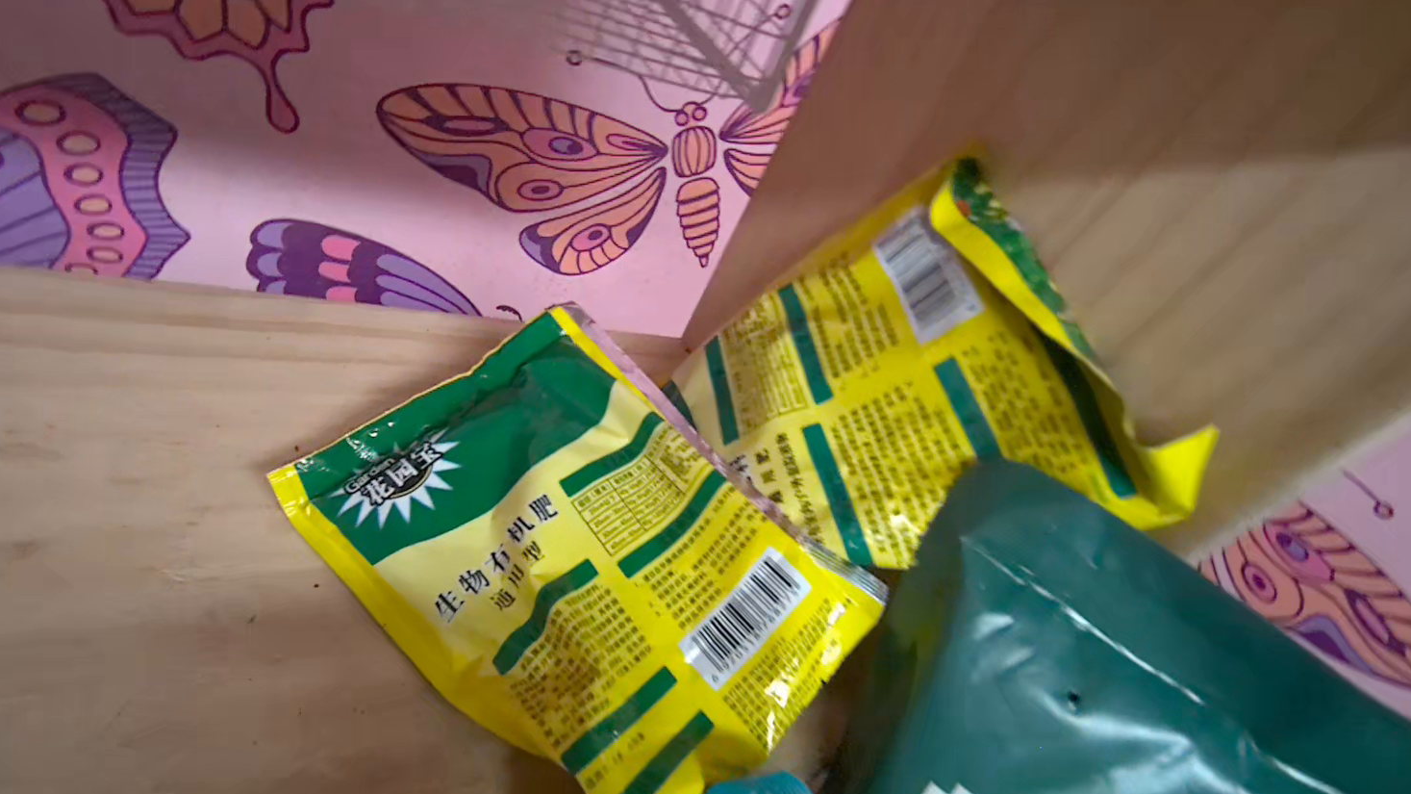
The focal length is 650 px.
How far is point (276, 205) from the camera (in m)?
0.351
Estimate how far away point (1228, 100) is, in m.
0.139
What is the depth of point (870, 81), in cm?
21.8
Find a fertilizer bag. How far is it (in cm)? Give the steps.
Pixel: (577, 556)
Edge pixels: (458, 376), (744, 772)
Span in pixels = √((744 − 458)² + (772 − 376)²) = 488 px
Real span ≈ 13.5 cm
Distance = focal length × real span / span in pixels = 650 × 13.5 / 488 = 18.0 cm
